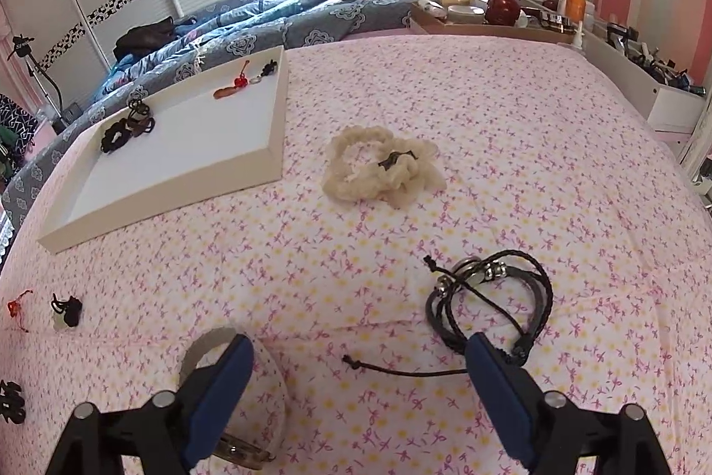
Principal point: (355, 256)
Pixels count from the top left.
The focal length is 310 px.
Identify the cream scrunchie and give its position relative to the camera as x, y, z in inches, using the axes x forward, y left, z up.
(7.6, -1.0, 1.7)
